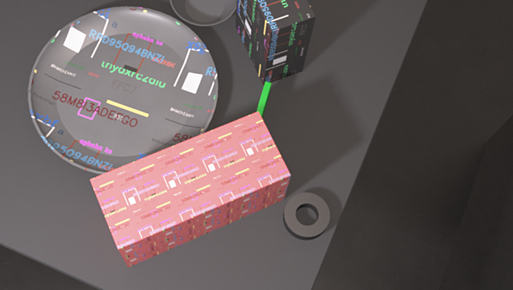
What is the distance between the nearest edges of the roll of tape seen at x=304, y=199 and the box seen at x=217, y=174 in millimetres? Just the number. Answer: 8
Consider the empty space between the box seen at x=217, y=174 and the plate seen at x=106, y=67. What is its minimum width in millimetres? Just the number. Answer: 8
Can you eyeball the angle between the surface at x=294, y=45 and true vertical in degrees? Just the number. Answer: 0
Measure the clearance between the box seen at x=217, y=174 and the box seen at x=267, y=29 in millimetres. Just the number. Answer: 91
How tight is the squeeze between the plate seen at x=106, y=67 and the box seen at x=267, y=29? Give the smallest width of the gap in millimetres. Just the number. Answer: 60
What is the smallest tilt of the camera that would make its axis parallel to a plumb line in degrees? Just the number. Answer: 22
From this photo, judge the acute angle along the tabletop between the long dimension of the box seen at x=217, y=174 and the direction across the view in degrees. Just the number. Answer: 25
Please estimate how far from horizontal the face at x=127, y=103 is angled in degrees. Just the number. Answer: 0
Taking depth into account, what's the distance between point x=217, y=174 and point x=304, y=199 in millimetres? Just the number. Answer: 150
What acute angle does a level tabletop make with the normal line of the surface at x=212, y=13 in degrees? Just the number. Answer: 90
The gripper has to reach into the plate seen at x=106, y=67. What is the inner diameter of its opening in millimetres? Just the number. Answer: 264
